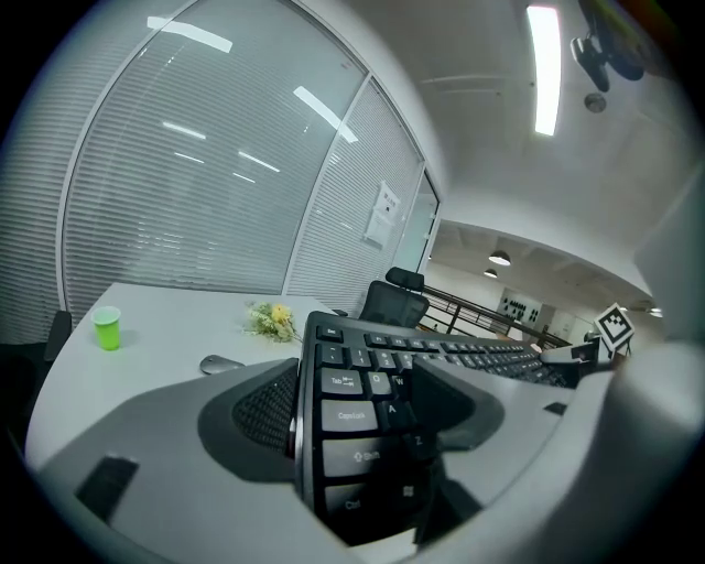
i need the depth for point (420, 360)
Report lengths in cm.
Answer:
7.9cm
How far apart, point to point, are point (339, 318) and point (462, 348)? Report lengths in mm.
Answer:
105mm
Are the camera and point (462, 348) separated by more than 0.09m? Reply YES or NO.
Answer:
YES
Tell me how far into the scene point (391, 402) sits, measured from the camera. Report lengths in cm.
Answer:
7.7cm
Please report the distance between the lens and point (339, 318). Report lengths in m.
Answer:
0.119m
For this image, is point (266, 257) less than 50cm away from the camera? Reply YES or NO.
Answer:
NO
